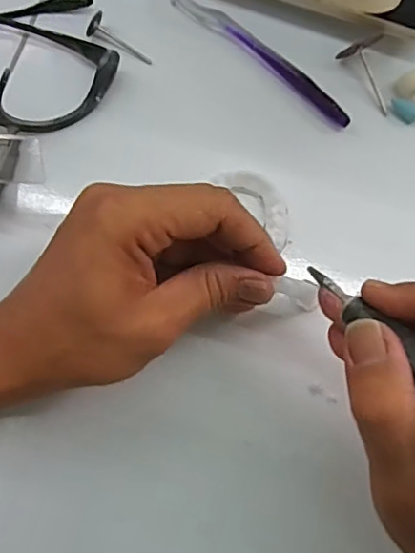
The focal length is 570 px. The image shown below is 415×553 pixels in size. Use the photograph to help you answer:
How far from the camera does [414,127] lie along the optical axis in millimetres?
358

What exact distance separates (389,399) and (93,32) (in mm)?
287

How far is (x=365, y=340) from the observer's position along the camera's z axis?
0.215m

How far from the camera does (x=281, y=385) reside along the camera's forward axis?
321 mm

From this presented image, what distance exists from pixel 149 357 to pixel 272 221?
0.374 feet

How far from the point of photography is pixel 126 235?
246mm

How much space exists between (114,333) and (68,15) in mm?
232

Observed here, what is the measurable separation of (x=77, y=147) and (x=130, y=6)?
106 millimetres

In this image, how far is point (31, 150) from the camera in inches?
13.46

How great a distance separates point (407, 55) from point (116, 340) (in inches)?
10.57

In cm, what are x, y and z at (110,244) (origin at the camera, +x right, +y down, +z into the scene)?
(-4.2, -1.4, 24.5)

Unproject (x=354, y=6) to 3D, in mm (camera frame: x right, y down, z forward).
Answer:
(62, -115, 242)

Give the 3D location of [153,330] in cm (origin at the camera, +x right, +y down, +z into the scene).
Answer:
(-2.5, 2.4, 25.9)

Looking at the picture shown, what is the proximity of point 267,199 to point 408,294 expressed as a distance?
13.1 cm

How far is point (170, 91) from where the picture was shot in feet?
1.165

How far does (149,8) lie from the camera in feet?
1.215

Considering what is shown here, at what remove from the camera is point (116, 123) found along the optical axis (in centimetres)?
35.3

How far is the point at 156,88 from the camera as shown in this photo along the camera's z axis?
356mm
